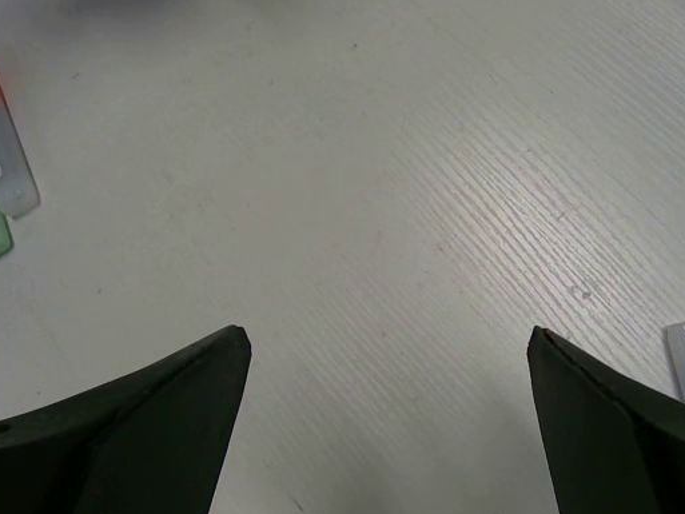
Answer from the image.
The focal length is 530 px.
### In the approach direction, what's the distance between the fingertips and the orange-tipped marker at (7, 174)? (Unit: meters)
0.17 meters

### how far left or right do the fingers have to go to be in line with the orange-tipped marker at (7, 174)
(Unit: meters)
0.24 meters to the left

